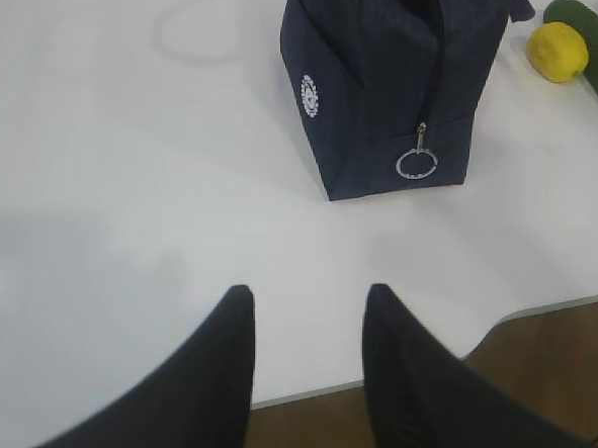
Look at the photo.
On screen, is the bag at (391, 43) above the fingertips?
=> Yes.
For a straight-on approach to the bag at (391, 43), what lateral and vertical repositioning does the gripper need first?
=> Correction is 0.052 metres right and 0.046 metres up.
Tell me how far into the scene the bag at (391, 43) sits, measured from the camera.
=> Close to 0.306 metres.
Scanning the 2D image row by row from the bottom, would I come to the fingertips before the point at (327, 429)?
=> No.
